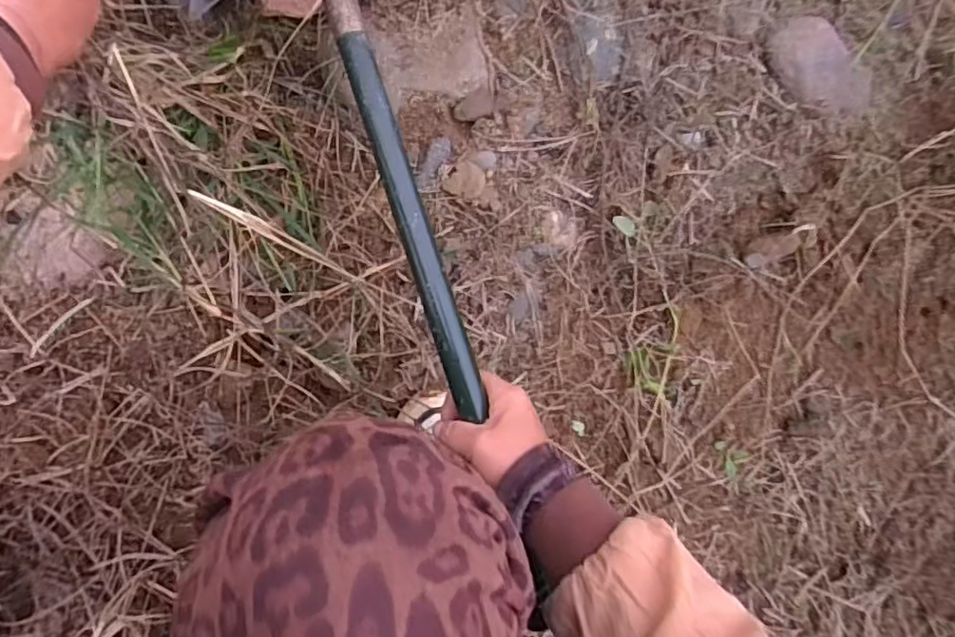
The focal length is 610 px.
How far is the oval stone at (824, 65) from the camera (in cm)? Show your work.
Edges: (781, 22), (857, 114)
Physical span ≈ 12.5 cm
Span in the image = √((857 − 781)² + (114 − 22)²) = 119 px
Depth = focal length × physical span ÷ span in the image = 610 × 12.5 ÷ 119 = 64.1 cm
